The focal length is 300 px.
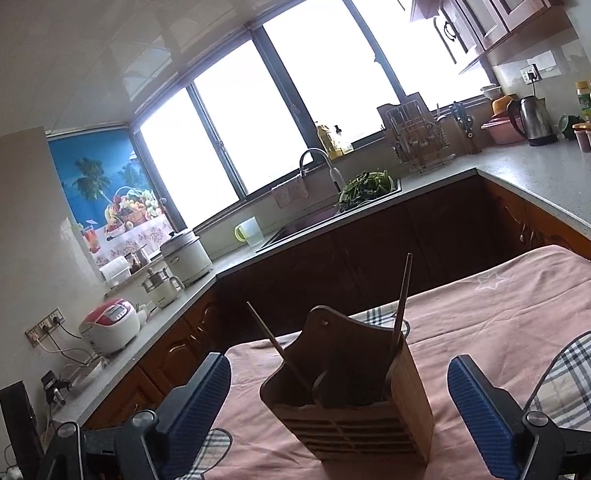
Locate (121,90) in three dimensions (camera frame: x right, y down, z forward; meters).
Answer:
(-1.316, -1.126, 1.766)

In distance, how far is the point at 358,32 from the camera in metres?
1.675

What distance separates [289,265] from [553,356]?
1300mm

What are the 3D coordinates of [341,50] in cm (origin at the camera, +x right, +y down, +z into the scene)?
(25.9, -130.5, 175.8)

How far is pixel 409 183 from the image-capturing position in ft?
4.454

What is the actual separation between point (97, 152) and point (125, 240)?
2.468 ft

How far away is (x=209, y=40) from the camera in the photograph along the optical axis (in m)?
1.823

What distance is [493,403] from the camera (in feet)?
0.217

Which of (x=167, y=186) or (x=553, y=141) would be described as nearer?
(x=553, y=141)

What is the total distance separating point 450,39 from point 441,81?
0.420 m

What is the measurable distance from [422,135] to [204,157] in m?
1.635

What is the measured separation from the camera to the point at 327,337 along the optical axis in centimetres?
29.1

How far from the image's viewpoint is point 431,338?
0.414 meters

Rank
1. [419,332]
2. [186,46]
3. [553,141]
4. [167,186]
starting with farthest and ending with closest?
[167,186], [186,46], [553,141], [419,332]

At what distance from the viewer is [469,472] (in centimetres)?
18.9

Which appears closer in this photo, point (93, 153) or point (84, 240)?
point (84, 240)

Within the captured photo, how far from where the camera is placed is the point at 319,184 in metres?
1.860
